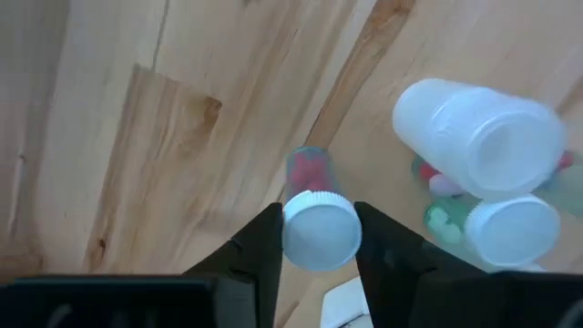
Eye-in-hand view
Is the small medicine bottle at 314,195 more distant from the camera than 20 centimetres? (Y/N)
N
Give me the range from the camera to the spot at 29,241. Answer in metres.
Somewhere near 0.179 metres.
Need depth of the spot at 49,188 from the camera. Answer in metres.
It's about 0.166 metres away.
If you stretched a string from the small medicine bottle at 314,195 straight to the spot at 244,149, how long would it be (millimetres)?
Around 76 millimetres, point to point.
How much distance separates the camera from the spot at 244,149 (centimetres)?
Maybe 16.1 centimetres.
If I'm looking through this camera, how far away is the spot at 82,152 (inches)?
Approximately 6.3 inches.
